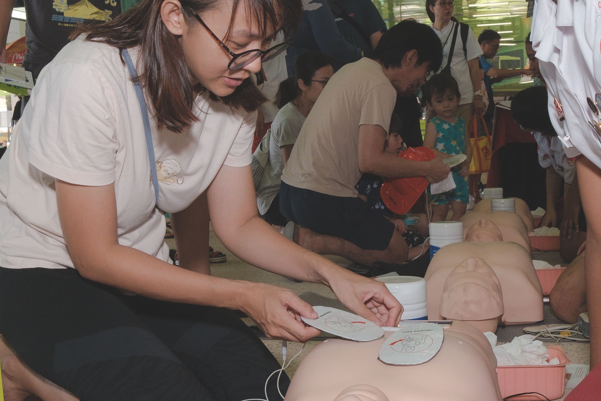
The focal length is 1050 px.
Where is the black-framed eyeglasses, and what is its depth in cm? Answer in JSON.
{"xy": [245, 53], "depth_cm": 144.3}
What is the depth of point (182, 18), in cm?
145.4
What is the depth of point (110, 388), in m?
1.46
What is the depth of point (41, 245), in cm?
161.5
